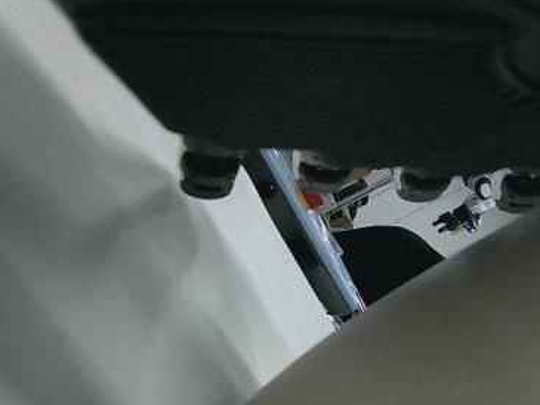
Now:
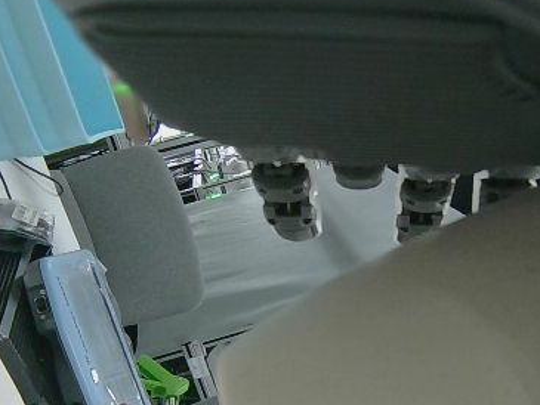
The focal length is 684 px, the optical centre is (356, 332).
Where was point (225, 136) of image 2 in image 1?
on the gripper
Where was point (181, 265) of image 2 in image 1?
hidden
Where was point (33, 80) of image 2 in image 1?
out of view
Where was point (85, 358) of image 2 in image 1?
hidden
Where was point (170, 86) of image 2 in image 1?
on the gripper
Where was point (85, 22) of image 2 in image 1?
on the gripper
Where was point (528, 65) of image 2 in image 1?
on the gripper
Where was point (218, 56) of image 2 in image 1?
on the gripper
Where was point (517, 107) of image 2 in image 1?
on the gripper
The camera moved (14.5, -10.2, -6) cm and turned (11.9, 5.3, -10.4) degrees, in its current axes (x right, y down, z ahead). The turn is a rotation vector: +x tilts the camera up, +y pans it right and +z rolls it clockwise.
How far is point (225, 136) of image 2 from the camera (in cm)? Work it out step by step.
Match in image 1: it moves with the camera, so can't triangulate
Depth ≈ 9.3 cm
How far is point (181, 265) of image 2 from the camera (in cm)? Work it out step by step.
Match in image 1: hidden, so can't triangulate
Depth ≈ 184.2 cm
